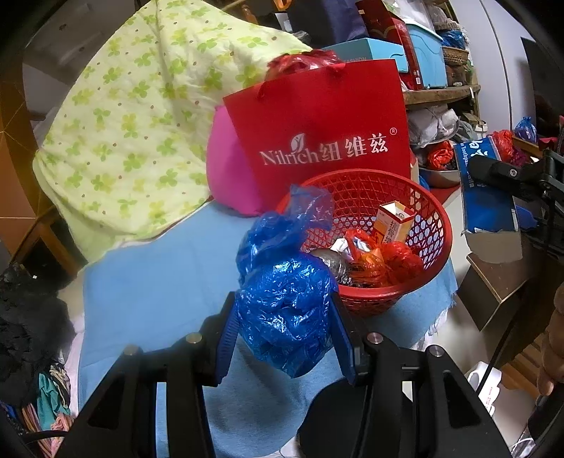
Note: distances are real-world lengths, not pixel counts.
Operator: Between the spot at pixel (108, 293) and the spot at pixel (173, 313), how far is it?
Robot: approx 40.7 centimeters
Operator: Identify the one closer to the camera: the spot at pixel (108, 293) or the spot at pixel (317, 401).
Robot: I'd say the spot at pixel (317, 401).
Operator: What depth does the camera see the spot at pixel (173, 313) at?
Robot: 41.1 centimeters.
Operator: For this image, determine the depth of the spot at pixel (245, 325).
Robot: Maybe 11.2 centimeters.
Operator: Does the spot at pixel (205, 130) appear closer to the camera than the spot at pixel (292, 394) in this picture?
Robot: no
Operator: Work out how far the spot at pixel (191, 158) is from the camera's viewpoint.
Robot: About 94.6 centimeters.
